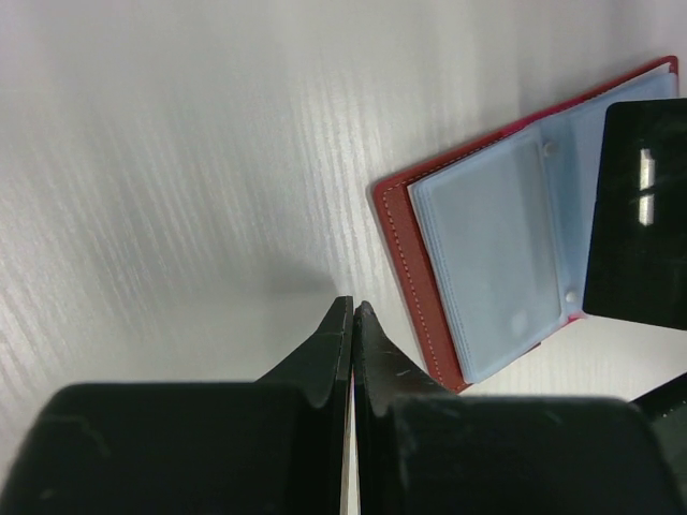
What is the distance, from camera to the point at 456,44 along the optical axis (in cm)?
15.0

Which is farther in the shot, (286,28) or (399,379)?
(286,28)

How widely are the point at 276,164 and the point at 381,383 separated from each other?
0.280ft

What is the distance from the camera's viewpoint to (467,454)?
30 mm

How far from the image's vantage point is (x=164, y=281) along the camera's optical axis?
0.436 ft

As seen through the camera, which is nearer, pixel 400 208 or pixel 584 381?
pixel 400 208

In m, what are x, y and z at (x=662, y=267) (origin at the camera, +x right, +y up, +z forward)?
(0.110, -0.003, 0.145)

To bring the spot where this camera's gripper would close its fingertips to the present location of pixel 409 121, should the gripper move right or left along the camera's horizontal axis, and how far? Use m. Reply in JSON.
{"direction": "right", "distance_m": 0.021}

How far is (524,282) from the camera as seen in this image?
18.2 cm

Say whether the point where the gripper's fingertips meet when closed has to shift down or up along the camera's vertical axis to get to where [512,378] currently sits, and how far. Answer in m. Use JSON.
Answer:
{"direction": "down", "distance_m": 0.039}

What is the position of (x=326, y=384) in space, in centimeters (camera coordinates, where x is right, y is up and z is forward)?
(-0.4, -2.3, 7.7)

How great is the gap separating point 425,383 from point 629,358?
216 millimetres

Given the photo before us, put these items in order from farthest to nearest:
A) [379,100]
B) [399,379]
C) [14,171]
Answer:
[379,100]
[14,171]
[399,379]

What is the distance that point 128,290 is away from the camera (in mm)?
130

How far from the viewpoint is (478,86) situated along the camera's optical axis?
157 millimetres

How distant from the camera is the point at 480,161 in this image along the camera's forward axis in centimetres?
15.9

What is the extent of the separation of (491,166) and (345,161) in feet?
0.193

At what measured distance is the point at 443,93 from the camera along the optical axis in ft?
0.500

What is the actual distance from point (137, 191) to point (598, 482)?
5.09 inches

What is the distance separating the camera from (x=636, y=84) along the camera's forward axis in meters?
0.183

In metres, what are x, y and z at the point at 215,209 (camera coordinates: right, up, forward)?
(-0.043, 0.015, 0.133)

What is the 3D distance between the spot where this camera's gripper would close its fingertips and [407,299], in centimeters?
2.9

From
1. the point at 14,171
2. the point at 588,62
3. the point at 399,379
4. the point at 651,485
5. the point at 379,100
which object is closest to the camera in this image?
the point at 651,485

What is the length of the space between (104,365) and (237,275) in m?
0.050

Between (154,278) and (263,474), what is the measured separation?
4.57 inches

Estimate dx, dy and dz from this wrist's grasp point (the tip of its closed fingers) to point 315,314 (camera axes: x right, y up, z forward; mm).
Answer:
(-13, -2, 6)

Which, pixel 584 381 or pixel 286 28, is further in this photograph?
pixel 584 381
